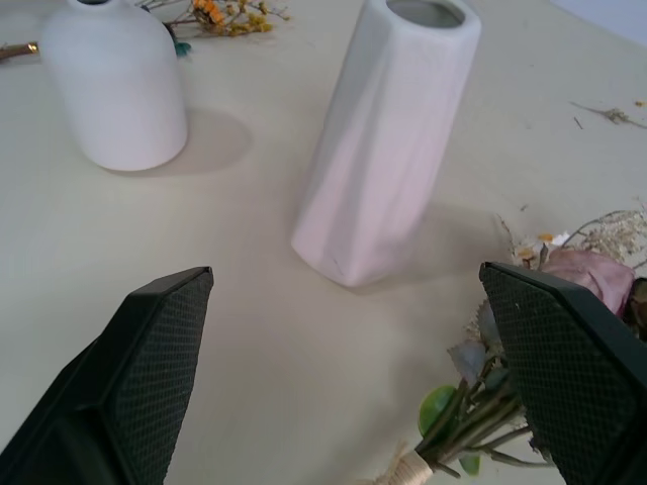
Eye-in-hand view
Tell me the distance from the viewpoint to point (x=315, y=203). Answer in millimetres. I'd say 218 mm.
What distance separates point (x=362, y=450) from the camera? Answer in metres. Its depth is about 0.190 m.
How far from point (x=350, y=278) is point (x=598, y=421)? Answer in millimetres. About 170 mm apart.
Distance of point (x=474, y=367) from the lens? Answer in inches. Its depth is about 6.6 in.
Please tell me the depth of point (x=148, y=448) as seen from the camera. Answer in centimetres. Roughly 6.5 cm.
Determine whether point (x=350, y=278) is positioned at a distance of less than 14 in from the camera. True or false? True
